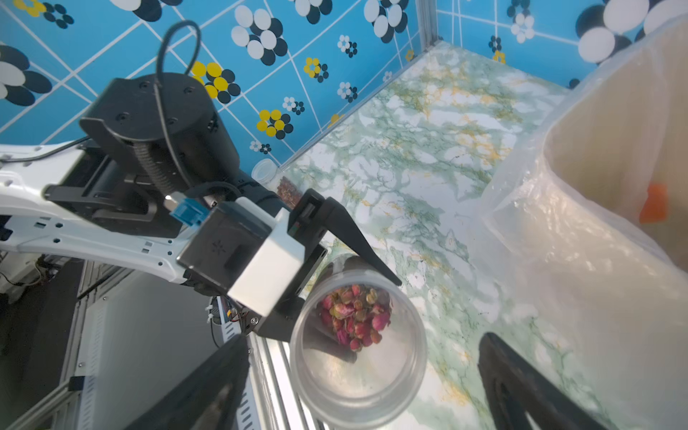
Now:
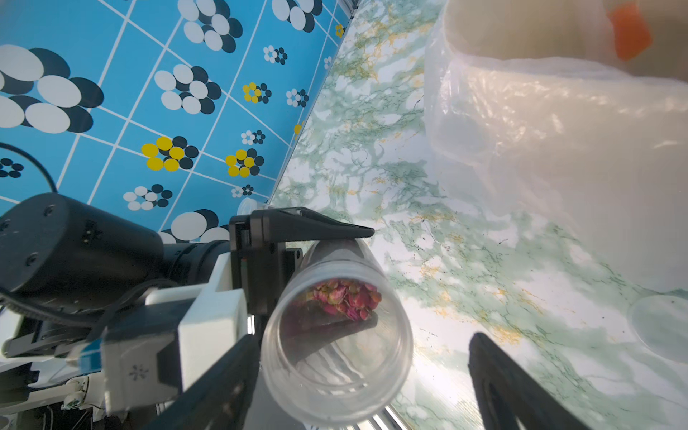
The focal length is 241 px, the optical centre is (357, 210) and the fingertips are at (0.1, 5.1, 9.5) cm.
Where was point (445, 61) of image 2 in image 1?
[535, 168]
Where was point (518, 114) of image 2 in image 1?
[580, 243]
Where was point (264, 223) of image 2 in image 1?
[333, 212]
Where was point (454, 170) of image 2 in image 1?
[492, 246]
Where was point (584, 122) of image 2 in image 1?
[629, 278]
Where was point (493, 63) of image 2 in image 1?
[578, 196]
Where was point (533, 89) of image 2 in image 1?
[603, 234]
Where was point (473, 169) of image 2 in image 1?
[511, 255]
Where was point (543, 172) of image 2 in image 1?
[575, 292]
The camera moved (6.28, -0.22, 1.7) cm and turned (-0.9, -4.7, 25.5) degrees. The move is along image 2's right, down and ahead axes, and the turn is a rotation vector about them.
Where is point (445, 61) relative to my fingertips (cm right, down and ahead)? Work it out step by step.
Match in image 1: (535, 168)
Lens distortion: small
With the camera's turn undone = (535, 168) rotated by (0.9, 4.7, -25.5) degrees = (528, 79)
Shift in x = 528 - 445 = 83 px
Pixels from centre = 528 - 357 = 171 px
Depth = (focal length * move right - pixels from centre * move ahead) / shift = (241 * 6.28 - 171 * 1.7) / 83 = (1513.48 - 290.7) / 83 = 1222.78 / 83 = 14.7 cm
Right of the camera ≈ 5.4 cm
Down from the camera ≈ -8.5 cm
From the fingertips = (right, down, depth) - fingertips = (5.4, -8.5, 14.7) - (0.1, 5.1, 9.5) = (5.3, -13.6, 5.2) cm
Between the fingers? no
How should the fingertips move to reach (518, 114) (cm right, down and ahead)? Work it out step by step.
Match in image 1: (580, 243)
Lens distortion: small
With the camera's turn undone = (580, 243) rotated by (0.9, 4.7, -25.5) degrees = (610, 130)
Shift in x = 610 - 518 = 92 px
Pixels from centre = 610 - 357 = 253 px
Depth = (focal length * move right - pixels from centre * move ahead) / shift = (241 * 6.28 - 253 * 1.7) / 92 = (1513.48 - 430.1) / 92 = 1083.38 / 92 = 11.8 cm
Right of the camera ≈ 7.9 cm
Down from the camera ≈ -4.4 cm
From the fingertips = (right, down, depth) - fingertips = (7.9, -4.4, 11.8) - (0.1, 5.1, 9.5) = (7.8, -9.5, 2.3) cm
Between the fingers? no
